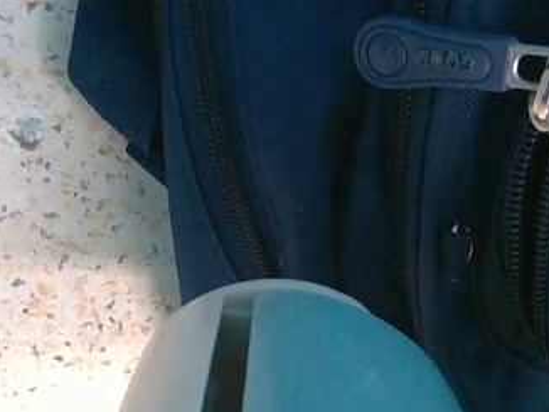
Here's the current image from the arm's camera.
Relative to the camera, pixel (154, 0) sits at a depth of 17.2 cm.
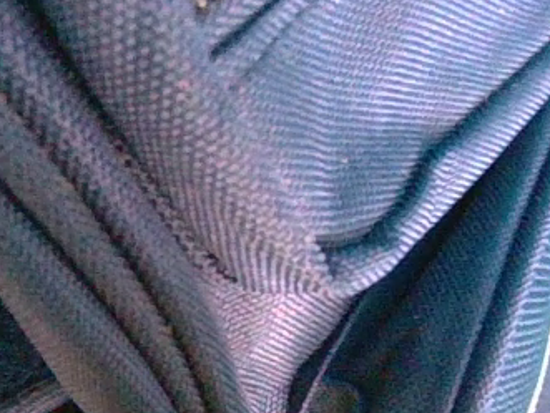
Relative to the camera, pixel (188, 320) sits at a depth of 7.0 cm.
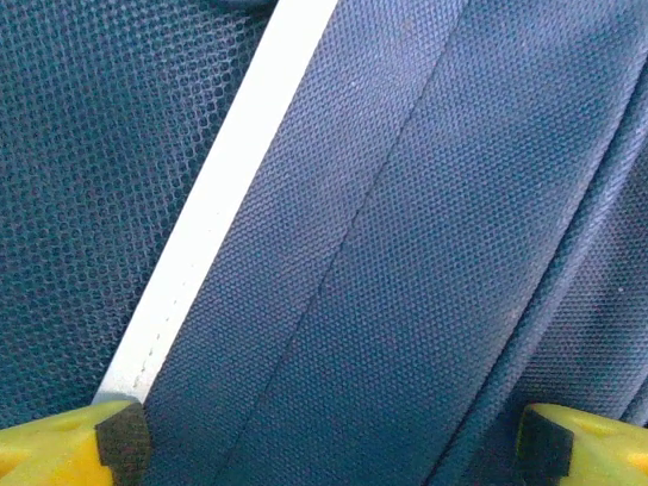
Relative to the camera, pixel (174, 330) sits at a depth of 9.5 cm.
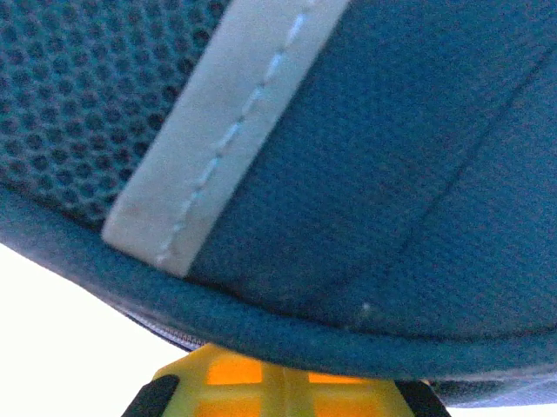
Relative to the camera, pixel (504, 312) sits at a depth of 6.5 cm.
